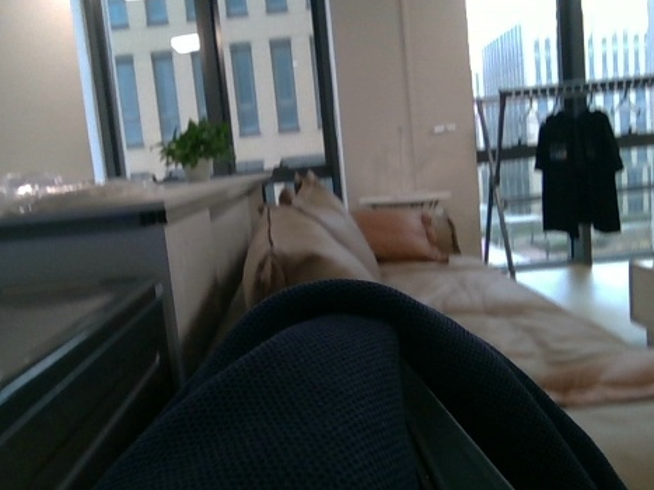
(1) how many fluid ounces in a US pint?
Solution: 16 US fluid ounces
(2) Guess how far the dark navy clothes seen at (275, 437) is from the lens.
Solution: 2.7 in.
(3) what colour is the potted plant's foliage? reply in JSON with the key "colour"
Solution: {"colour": "green"}
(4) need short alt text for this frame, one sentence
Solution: Low view across dark fabric toward beige bedding, a clothes rack and large windows.
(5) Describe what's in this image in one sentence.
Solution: A room with tall windows facing other buildings, a beige-covered bed or couch with cushions, a potted plant on a cabinet, a rack with dark clothing, and dark blue fabric close to the camera.
